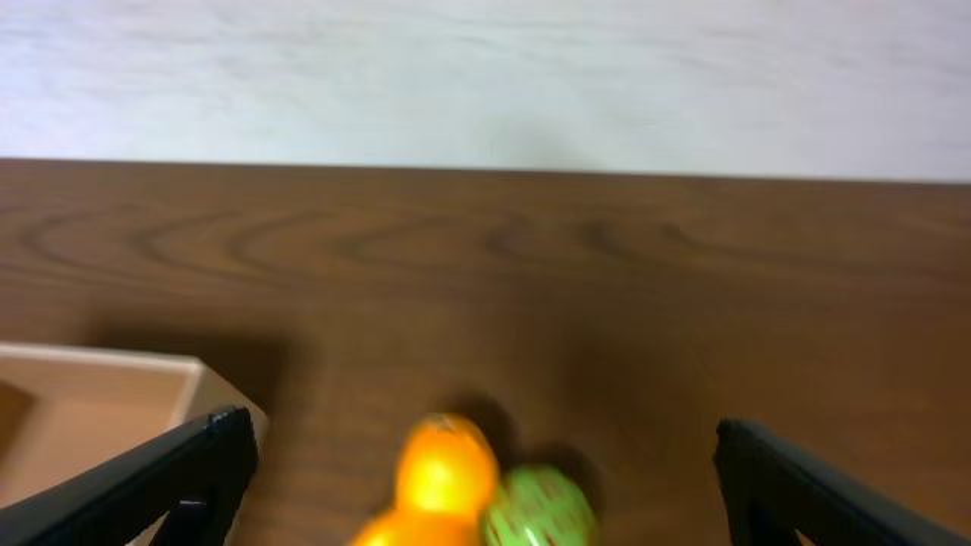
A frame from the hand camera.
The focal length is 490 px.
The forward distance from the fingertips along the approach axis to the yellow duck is 14 cm.
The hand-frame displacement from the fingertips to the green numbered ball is 3 cm to the right, 16 cm down and 12 cm forward.
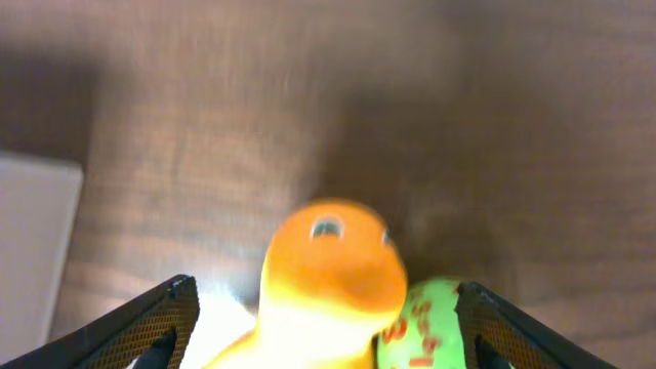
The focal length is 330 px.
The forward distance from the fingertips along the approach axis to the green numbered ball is 2 cm.
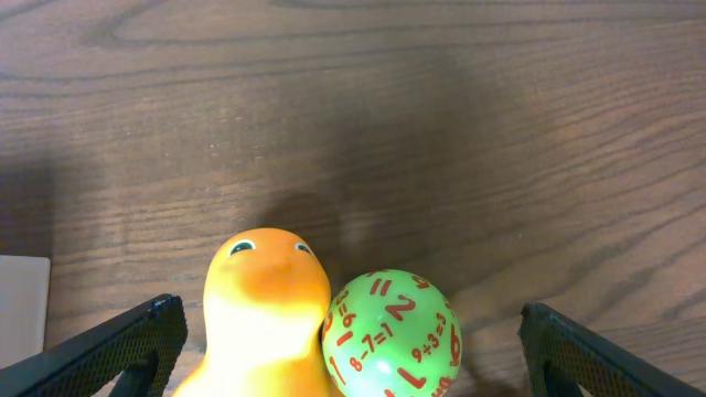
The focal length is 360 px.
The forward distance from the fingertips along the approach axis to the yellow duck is 5 cm.
